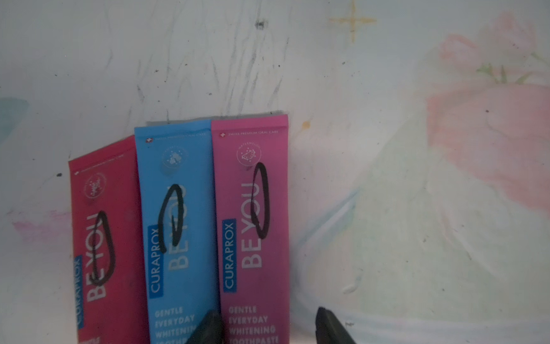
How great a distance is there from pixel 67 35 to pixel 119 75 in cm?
4.8

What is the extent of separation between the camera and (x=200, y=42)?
0.14 meters

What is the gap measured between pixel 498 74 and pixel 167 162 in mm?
196

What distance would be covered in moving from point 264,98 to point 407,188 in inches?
3.80

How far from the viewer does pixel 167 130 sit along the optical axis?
11.4 centimetres

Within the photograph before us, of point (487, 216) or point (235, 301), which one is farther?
point (487, 216)

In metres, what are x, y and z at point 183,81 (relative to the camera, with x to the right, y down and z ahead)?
(-0.057, -0.052, 0.135)

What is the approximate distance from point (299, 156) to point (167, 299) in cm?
9.5

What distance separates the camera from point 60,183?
12.5 centimetres

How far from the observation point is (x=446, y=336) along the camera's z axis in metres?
0.11

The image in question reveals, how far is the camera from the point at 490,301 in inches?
4.35

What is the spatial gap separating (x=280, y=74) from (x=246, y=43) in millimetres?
29

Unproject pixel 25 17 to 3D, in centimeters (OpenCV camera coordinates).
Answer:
(-17.0, -9.8, 14.8)

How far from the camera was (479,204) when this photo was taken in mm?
120

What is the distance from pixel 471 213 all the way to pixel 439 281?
0.130 feet

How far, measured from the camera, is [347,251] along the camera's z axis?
0.12m

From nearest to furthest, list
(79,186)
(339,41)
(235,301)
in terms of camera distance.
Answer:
(235,301) → (79,186) → (339,41)

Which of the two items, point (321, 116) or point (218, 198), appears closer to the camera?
point (218, 198)

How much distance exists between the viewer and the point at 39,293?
11.3cm

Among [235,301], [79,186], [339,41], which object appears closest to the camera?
[235,301]

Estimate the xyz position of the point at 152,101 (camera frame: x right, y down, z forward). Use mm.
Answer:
(-76, -40, 133)

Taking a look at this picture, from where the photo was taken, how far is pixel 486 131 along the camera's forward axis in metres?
0.13

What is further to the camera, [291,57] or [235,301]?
[291,57]
